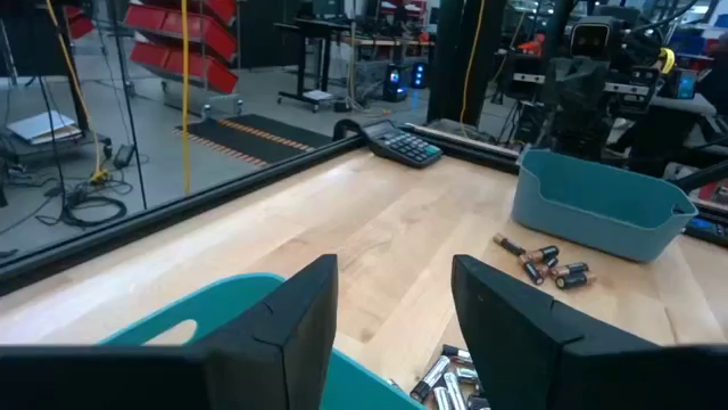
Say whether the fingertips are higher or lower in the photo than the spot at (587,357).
The fingertips are higher in the photo.

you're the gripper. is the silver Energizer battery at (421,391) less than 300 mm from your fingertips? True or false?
true

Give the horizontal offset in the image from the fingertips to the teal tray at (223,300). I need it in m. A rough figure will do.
Estimate: 0.09 m to the left.

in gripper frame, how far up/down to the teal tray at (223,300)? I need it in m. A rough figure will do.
The gripper should go 0.07 m down.

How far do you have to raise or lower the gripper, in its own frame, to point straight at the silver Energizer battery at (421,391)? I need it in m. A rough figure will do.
It's 0.15 m down in the gripper's frame.

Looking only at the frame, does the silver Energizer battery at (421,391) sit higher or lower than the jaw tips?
In the frame, the silver Energizer battery at (421,391) appears lower than the jaw tips.

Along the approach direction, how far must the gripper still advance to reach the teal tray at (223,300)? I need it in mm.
Roughly 86 mm ahead of the tips.

